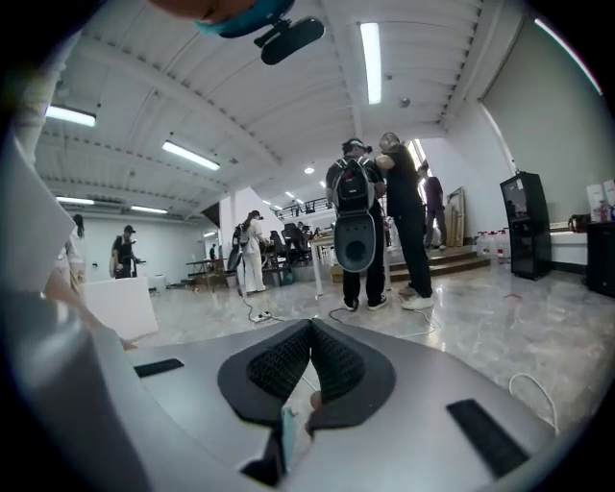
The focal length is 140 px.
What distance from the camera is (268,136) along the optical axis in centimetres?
240.1

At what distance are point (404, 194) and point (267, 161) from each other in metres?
2.979

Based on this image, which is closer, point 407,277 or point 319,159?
point 407,277

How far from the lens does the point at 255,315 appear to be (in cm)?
145.0

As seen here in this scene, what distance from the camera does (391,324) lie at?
903mm

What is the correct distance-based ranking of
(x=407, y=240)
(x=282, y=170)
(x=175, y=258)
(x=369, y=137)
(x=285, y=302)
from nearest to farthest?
1. (x=407, y=240)
2. (x=285, y=302)
3. (x=369, y=137)
4. (x=282, y=170)
5. (x=175, y=258)

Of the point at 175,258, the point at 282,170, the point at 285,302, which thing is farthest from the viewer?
the point at 175,258

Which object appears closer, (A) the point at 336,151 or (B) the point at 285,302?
(B) the point at 285,302

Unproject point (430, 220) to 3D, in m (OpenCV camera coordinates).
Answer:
(2.413, -0.522, 2.440)

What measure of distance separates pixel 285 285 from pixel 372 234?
2.264 m

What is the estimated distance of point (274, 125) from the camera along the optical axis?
2.141 m

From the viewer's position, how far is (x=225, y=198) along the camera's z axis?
4.213 metres

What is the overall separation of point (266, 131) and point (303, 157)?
1.026 metres

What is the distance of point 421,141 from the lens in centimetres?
308.5

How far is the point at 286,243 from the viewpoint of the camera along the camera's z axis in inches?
147.25

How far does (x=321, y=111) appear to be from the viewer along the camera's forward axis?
77.82 inches

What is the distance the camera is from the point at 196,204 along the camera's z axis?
4268 millimetres

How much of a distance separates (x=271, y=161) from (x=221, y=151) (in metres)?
1.103

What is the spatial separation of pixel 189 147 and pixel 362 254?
3.545 m

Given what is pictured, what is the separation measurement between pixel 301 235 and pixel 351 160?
9.593 ft

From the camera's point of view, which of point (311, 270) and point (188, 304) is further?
point (311, 270)

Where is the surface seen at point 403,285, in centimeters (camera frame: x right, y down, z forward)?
(118.7, 51.2, 167.6)

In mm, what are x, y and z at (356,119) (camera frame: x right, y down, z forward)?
(801, -2231, 2025)
